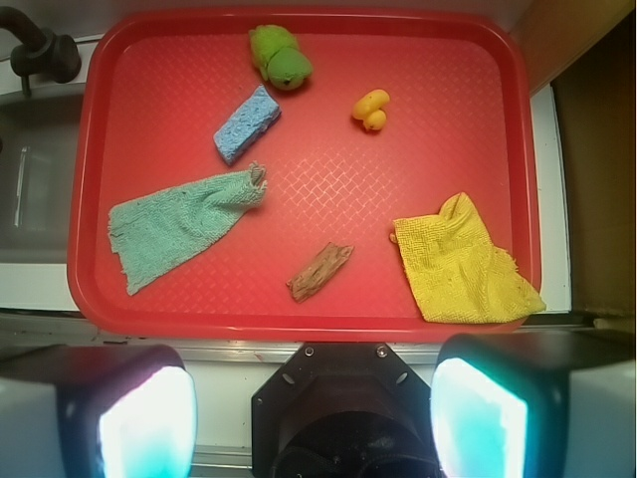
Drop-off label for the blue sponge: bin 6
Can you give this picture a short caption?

Assorted small items on a red tray

What's the depth to the point at <165, 176>? (Unit: centimetres) Tell me briefly.

Approximately 30.7 cm.

What's the distance from my viewpoint to the wood chip located at <320, 271>? (Unit: centimetres) Tell me briefly.

Approximately 28.4 cm.

distance from the point at <165, 176> to the wood chip located at <320, 271>? (Unit: centimetres) Answer in a sentence.

The distance is about 17.1 cm.

How far off is the point at <315, 338> from whoever took this picture? (Unit: centimetres) Tell me briefly.

Maybe 28.0 cm.

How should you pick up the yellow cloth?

Pinch a raised fold and lift.

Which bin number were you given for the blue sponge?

The blue sponge should go in bin 6.

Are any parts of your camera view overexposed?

Yes, the glowing areas at the bottom left and bottom right are washed out to white and cyan.

